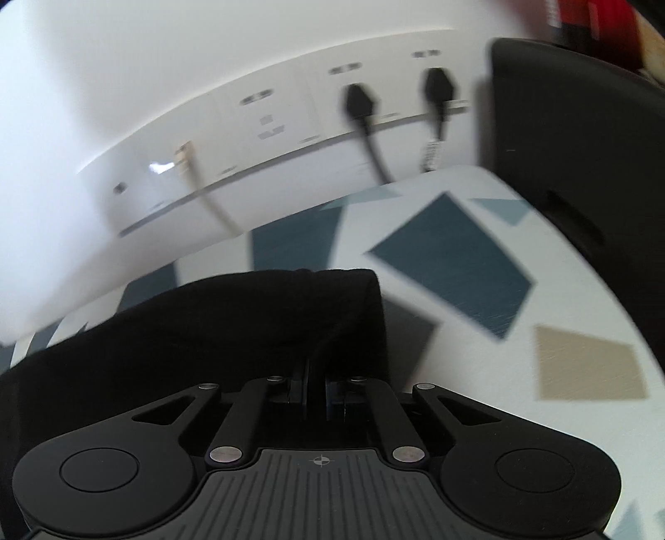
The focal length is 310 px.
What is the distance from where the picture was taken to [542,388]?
119 mm

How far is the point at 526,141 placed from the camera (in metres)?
0.201

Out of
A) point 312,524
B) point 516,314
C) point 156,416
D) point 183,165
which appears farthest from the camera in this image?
point 183,165

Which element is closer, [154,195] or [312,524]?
[312,524]

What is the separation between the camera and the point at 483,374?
0.449ft

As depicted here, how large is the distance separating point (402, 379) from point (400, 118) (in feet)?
0.750

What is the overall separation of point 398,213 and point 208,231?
0.186 meters

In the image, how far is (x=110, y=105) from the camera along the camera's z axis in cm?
19.4

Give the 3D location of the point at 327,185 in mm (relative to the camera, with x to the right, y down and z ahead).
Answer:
(10, -98, 287)

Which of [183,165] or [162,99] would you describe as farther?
[183,165]

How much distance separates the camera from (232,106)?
221 mm

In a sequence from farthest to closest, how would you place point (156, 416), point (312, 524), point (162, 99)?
point (162, 99) → point (156, 416) → point (312, 524)

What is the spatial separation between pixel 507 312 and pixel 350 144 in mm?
198

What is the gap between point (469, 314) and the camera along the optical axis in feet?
0.533

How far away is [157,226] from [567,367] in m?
0.355

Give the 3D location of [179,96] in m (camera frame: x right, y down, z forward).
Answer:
(-0.116, -0.162, 0.207)

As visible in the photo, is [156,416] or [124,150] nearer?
[156,416]

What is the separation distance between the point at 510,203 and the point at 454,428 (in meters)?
0.221

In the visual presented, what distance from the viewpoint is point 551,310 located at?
14.4cm

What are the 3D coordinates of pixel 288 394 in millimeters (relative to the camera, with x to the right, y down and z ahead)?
(-9, 34, 95)

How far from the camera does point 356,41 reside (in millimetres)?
195

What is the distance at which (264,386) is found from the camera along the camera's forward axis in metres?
0.091

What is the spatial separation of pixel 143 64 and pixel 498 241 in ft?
1.037
